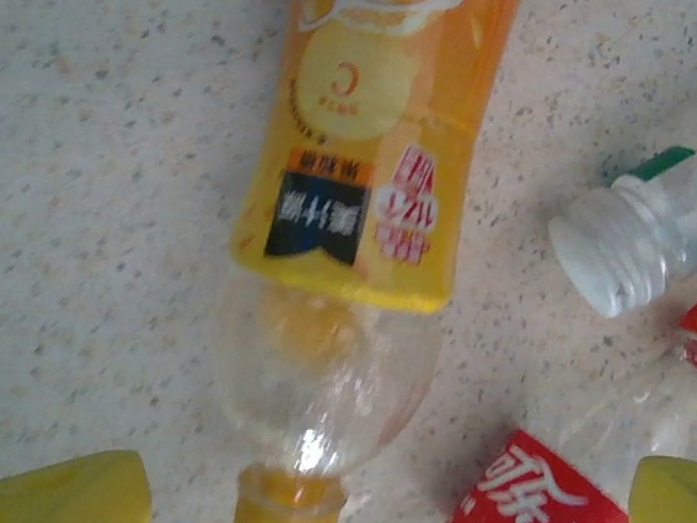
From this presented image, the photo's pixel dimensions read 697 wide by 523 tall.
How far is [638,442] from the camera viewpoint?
0.220 meters

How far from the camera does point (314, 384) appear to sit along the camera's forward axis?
5.59 inches

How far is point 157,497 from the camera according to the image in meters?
0.192

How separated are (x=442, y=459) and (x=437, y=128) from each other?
130 millimetres

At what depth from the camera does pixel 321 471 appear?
151 mm

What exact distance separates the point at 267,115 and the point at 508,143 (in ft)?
0.271

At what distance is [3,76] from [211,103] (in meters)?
0.058

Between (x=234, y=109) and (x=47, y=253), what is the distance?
0.237 feet

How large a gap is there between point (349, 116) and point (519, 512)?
0.130m

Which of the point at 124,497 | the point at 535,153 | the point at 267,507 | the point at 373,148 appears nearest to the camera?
the point at 124,497

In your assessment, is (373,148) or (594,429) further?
(594,429)

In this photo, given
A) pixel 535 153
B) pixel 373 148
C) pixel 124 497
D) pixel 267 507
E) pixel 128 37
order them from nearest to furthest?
pixel 124 497, pixel 373 148, pixel 267 507, pixel 128 37, pixel 535 153

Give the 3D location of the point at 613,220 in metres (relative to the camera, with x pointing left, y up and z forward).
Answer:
(-0.081, 0.013, 0.169)

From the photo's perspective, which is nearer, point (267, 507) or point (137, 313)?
point (267, 507)

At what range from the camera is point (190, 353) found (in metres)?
0.188

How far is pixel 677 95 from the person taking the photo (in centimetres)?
20.3

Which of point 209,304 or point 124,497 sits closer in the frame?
point 124,497

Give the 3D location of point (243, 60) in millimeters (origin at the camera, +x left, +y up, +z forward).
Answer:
(32, 62, 179)

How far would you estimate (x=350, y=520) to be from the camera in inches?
8.05

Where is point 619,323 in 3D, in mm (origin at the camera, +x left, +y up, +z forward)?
(-104, -24, 211)

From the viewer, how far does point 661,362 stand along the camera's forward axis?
0.217 metres

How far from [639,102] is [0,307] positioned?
226mm

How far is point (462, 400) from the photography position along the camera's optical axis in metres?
0.205
